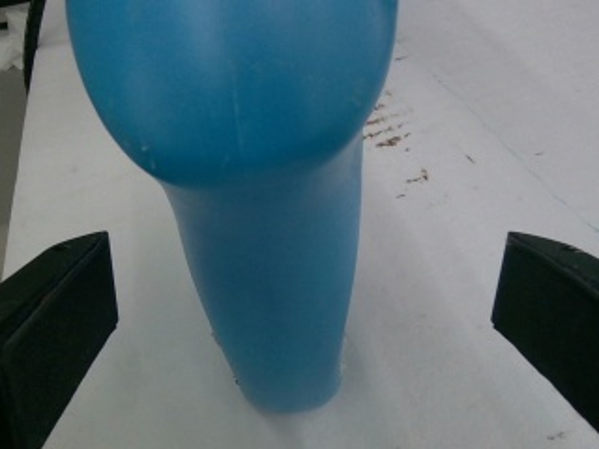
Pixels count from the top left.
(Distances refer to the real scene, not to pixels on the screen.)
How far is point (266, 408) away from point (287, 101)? 140 millimeters
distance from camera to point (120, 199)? 243 millimeters
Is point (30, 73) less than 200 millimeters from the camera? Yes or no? no
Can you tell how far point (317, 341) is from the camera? 109 millimeters
